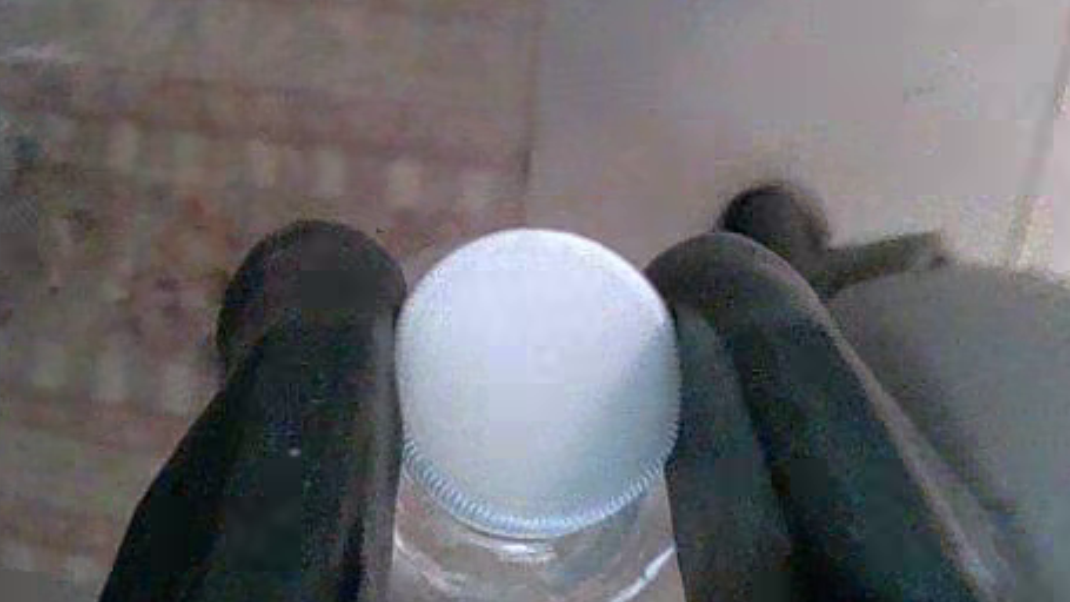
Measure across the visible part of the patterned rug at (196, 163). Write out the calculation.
Real size ≈ 38.6 cm
Edge pixels: (4, 151), (526, 184)
Apparent size = √((526 - 4)² + (184 - 151)²) = 523 px
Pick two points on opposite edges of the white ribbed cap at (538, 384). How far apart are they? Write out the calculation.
Real size ≈ 2.8 cm
Edge pixels: (538, 231), (538, 534)
Apparent size = 534 - 231 = 303 px
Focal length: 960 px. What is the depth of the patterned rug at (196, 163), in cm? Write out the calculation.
Distance = focal length × real size / apparent size = 960 × 38.6 / 523 = 70.9 cm
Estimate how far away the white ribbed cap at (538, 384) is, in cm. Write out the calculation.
Distance = focal length × real size / apparent size = 960 × 2.8 / 303 = 8.9 cm
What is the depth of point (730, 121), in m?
0.63
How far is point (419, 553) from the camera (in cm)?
9.4
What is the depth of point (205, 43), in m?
0.67
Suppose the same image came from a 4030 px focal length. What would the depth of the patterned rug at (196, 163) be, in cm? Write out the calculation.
Distance = focal length × real size / apparent size = 4030 × 38.6 / 523 = 297.4 cm
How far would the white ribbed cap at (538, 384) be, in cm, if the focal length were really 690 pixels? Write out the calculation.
Distance = focal length × real size / apparent size = 690 × 2.8 / 303 = 6.4 cm
